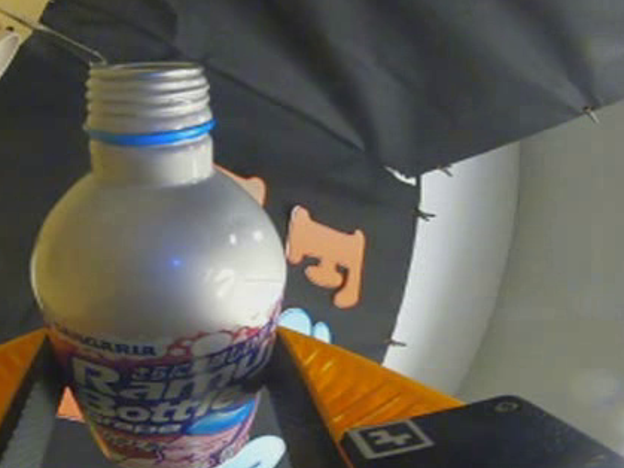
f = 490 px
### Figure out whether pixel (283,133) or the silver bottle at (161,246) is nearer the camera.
The silver bottle at (161,246).

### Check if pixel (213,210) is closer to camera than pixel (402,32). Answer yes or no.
Yes.

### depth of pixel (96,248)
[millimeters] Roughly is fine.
99 mm.

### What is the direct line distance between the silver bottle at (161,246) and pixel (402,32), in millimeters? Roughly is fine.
940 mm.

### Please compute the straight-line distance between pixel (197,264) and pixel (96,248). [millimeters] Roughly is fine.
23 mm.

